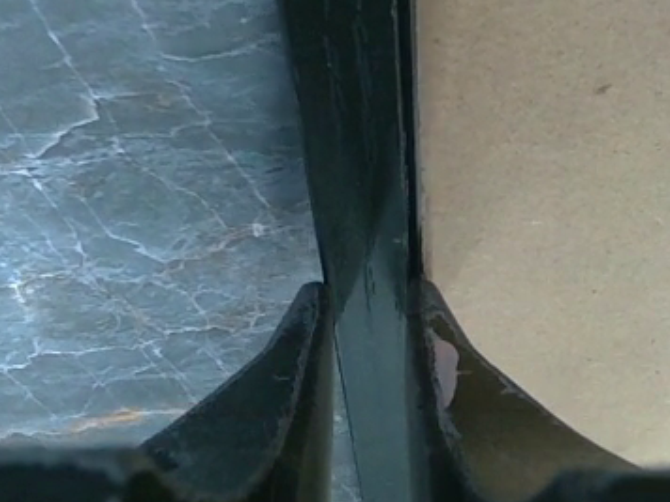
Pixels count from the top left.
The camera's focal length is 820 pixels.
Operator: What's the depth of the surface at 153,416 in this frame in cm? Number only.
Robot: 21.3
Operator: Which of these is closer to the viewer: the surface at 544,356 or the surface at 19,17?
Robot: surface at 19,17
Operator: farther from camera: the surface at 10,390 than the surface at 388,350? Answer yes or no.
Robot: Yes.
Operator: Tell me how far into the scene the surface at 390,320 sits, measured from the camera. Answer in cm. Number only.
Robot: 15.5
Operator: how far is the surface at 597,224 from the surface at 388,350 in real life
Answer in cm. Number only.
Robot: 4.8
Operator: What is the direct line distance between the surface at 10,390 and the surface at 153,416 in cm? Number only.
Robot: 3.5
